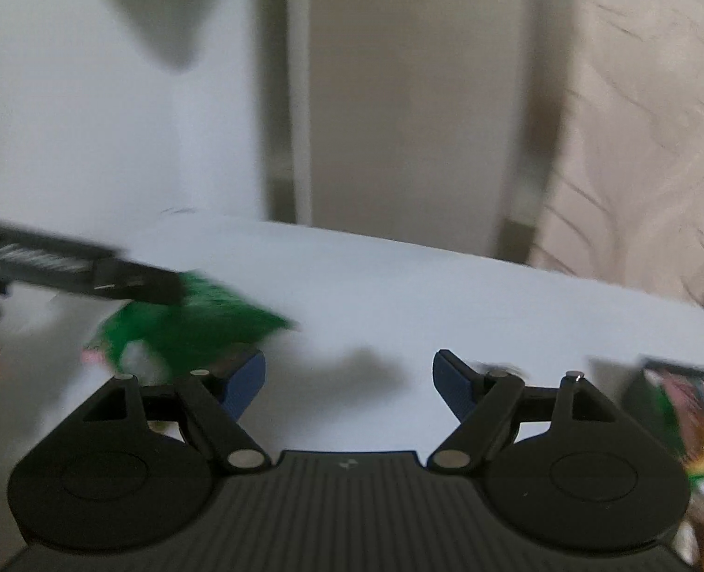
Taking the surface at (618, 92) as the reference, the surface at (158, 100) is farther away by 0.143 m.
Taking the surface at (211, 423) as the reference, the surface at (571, 344) is farther away by 0.193 m.
Taking the surface at (434, 102) as the reference, the surface at (553, 216) is farther away by 0.074 m.
